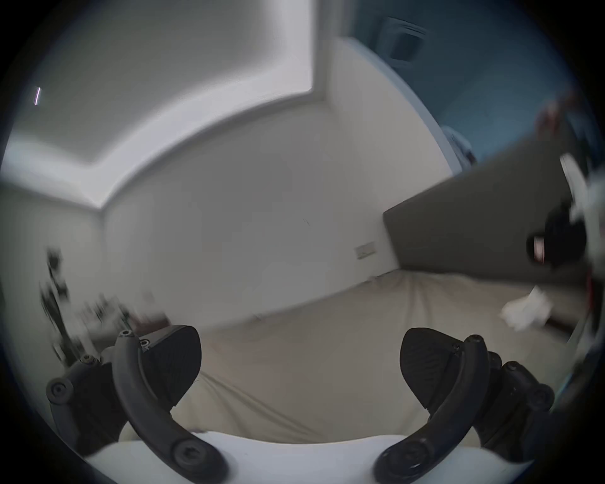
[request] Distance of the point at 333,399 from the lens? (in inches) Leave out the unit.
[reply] 14.6
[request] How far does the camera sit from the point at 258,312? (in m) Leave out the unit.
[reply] 1.433
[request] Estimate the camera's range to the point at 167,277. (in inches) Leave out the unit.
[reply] 56.3
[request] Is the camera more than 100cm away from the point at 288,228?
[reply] yes
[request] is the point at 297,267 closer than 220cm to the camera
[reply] yes
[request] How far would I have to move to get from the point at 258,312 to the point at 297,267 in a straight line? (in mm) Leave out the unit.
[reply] 518
